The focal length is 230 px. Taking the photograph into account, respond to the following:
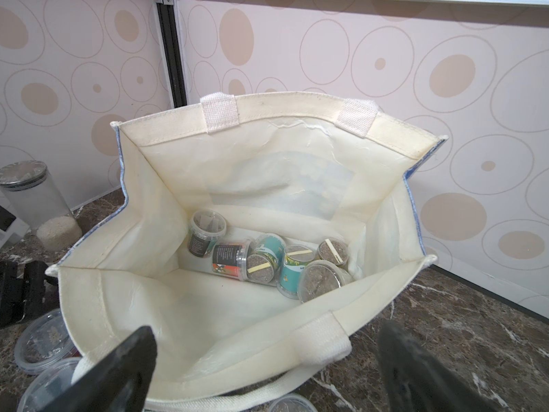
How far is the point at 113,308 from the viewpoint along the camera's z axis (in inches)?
7.90

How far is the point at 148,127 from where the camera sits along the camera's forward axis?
22.7cm

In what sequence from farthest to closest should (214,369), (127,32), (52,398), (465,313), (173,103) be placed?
1. (173,103)
2. (127,32)
3. (465,313)
4. (52,398)
5. (214,369)

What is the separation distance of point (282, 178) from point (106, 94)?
20.16 inches

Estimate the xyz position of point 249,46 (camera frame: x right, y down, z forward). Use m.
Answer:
(-0.058, -0.347, 0.534)

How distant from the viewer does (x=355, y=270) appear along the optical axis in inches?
15.92

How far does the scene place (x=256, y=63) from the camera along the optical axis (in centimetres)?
54.7

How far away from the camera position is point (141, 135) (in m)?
0.228

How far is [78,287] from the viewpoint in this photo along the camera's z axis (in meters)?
0.181

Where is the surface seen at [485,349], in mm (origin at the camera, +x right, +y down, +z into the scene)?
(340, 216, 387)

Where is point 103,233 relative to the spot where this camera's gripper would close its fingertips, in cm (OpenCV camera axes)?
(-14.1, -2.8, 9.4)

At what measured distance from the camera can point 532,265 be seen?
1.453 ft

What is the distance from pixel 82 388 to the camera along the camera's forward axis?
2.36 inches

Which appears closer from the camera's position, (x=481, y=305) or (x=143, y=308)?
(x=143, y=308)

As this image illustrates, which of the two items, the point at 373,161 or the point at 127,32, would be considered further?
the point at 127,32

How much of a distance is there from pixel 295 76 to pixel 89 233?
19.04 inches

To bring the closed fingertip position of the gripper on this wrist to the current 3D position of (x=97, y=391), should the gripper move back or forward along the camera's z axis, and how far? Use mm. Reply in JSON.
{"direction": "back", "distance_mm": 33}

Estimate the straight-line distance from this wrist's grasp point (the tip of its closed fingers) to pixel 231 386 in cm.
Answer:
11.5

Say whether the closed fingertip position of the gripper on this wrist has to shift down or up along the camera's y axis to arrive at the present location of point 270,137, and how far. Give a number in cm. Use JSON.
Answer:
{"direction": "up", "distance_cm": 13.4}

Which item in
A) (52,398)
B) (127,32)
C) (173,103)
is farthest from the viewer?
(173,103)

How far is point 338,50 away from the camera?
447 millimetres

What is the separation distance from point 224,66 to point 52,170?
1.550 ft

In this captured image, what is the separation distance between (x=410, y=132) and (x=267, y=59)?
1.308 feet

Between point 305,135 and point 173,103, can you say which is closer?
point 305,135

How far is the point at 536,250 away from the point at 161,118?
636 millimetres

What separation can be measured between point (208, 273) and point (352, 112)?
0.348 m

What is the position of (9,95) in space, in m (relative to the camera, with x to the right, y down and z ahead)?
(-0.506, -0.196, 0.418)
